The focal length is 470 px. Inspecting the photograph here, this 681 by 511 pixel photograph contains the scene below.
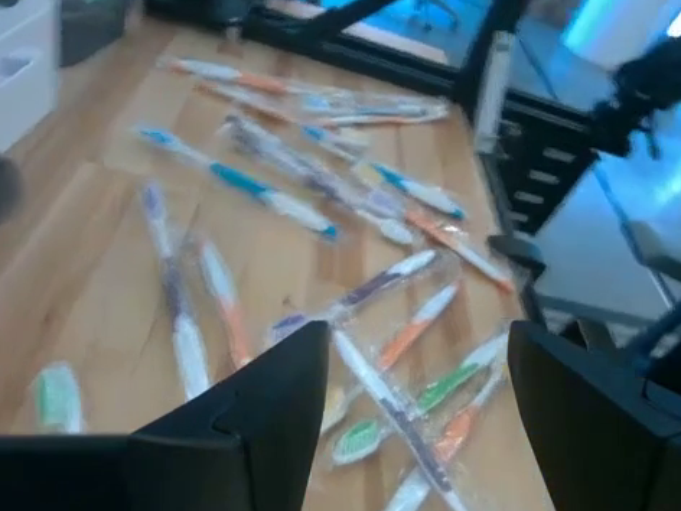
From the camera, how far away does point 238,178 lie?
39.6 centimetres

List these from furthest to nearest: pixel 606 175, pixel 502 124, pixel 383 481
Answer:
pixel 606 175 > pixel 502 124 > pixel 383 481

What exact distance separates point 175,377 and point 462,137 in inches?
17.36

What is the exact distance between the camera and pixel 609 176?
2.688 m

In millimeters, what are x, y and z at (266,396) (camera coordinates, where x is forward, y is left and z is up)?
(69, 11, -20)

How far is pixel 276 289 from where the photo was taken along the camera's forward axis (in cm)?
33.2

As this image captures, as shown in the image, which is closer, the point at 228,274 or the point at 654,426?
the point at 654,426

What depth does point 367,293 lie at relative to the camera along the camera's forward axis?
34.7cm

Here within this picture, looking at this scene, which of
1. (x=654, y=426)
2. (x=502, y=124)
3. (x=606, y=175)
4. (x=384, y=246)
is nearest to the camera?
(x=654, y=426)

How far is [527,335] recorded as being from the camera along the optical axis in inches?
3.68

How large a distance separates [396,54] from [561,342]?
2.008 feet

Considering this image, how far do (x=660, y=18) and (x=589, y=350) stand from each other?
4.242 m

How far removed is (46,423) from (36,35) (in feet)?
0.880

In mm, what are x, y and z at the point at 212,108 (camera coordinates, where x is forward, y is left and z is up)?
(465, 122, 142)

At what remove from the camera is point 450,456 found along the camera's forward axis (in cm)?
27.3

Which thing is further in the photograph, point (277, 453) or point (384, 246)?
point (384, 246)

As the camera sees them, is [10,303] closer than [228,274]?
Yes

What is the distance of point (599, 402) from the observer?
0.220 feet

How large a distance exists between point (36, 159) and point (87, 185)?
0.043 meters

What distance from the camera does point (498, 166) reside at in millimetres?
691

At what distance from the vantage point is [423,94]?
0.616 meters

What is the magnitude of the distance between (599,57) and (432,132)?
394.3 centimetres

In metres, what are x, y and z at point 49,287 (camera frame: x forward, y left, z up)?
(0.290, 0.170, -0.019)
